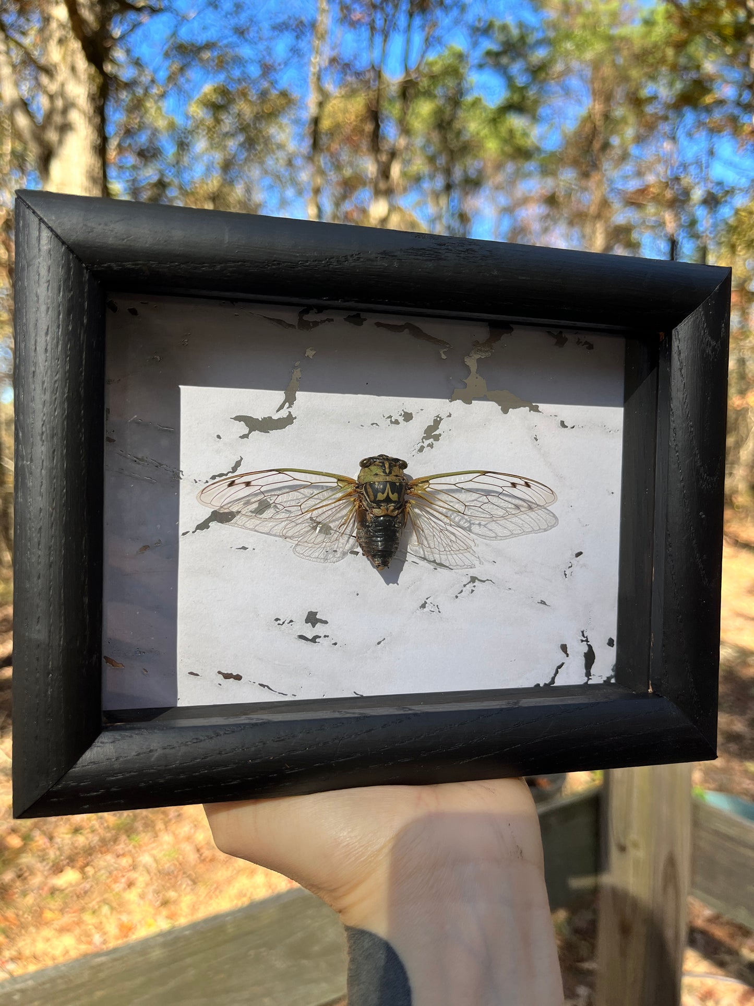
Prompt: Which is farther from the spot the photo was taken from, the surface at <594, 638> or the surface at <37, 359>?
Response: surface at <594, 638>

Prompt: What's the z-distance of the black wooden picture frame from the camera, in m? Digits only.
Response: 0.229

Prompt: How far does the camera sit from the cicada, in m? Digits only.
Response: 0.244

